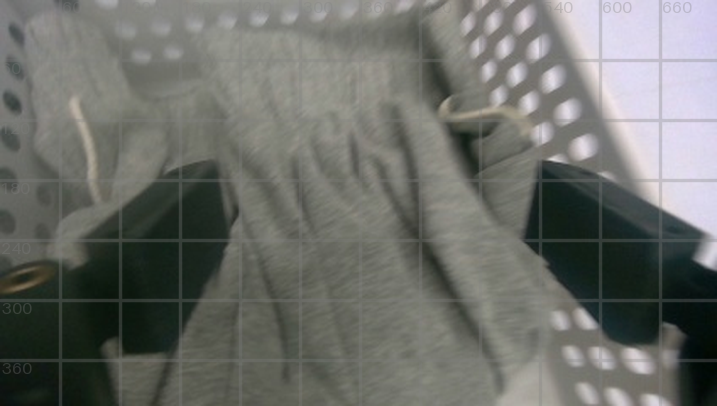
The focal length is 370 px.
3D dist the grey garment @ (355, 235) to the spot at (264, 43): 10.1 centimeters.
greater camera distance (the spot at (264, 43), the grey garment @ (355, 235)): The spot at (264, 43).
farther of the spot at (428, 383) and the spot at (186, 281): The spot at (428, 383).
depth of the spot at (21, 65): 13.6 centimeters.
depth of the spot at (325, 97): 18.0 centimeters.
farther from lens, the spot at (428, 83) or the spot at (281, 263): The spot at (428, 83).
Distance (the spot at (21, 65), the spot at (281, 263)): 12.3 centimeters.
